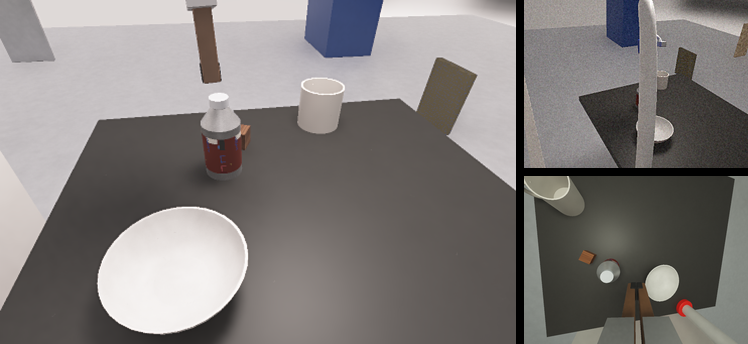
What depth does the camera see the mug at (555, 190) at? 9.7 inches, roughly.
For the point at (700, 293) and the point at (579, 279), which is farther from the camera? I think the point at (700, 293).
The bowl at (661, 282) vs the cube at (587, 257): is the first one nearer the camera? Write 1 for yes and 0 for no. 0
